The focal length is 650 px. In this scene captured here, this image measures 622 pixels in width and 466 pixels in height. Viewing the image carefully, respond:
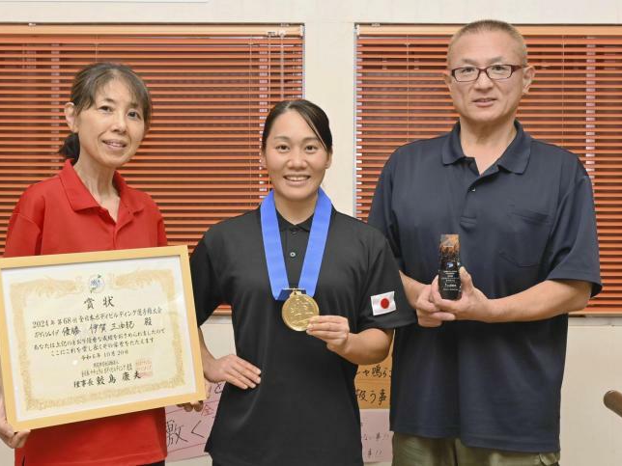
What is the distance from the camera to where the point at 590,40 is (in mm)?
3185

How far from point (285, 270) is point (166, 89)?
177 centimetres

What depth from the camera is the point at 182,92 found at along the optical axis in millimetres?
3149

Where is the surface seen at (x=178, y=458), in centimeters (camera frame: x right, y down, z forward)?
(-65, 110, 313)

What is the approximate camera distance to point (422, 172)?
2.00m

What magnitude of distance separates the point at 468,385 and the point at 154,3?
2.33m

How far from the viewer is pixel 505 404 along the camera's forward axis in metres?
1.84

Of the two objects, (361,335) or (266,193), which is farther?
(266,193)

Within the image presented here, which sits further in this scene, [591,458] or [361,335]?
[591,458]

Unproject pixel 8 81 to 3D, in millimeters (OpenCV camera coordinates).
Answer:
(-1485, -744, 3144)

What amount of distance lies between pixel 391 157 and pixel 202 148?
1.34 m

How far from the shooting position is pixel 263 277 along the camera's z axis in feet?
5.68

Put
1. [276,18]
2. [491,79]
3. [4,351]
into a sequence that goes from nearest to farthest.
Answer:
[4,351]
[491,79]
[276,18]

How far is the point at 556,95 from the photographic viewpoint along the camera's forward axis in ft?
10.5

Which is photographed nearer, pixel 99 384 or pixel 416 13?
pixel 99 384

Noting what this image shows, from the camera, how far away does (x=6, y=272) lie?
1.60 meters

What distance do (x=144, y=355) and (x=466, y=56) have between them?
125cm

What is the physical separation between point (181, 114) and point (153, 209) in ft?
4.44

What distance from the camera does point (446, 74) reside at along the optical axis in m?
1.98

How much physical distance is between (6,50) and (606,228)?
3.07 meters

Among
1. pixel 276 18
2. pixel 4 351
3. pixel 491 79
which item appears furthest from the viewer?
pixel 276 18

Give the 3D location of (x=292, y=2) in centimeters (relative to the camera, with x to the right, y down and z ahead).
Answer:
(-9, -111, 311)

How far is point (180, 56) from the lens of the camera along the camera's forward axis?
313 centimetres
